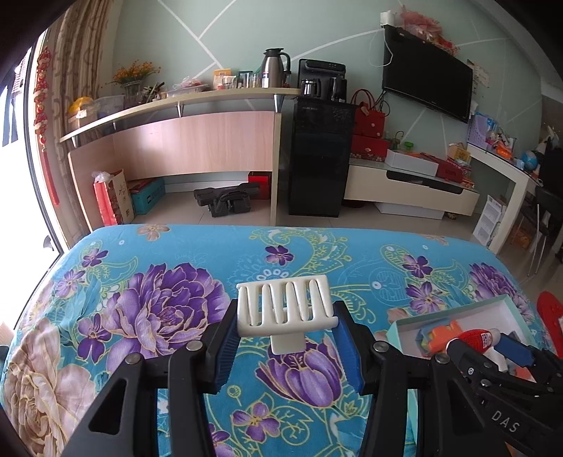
Does the floral table at pixel (148, 253) sit beyond the 500 mm mark from the camera?
No.
How much distance lies between the floral table at pixel (148, 253) and the white slotted holder at pixel (285, 309), point to point? (in millimetres) A rough figure will do. Just the number.
329
So how far away from us is the white slotted holder at pixel (285, 309) in this picture? (in millimetres) A rough figure will do. Just the number.
105
Quick one: point (364, 96) nearer the lens than point (290, 367)?
No.
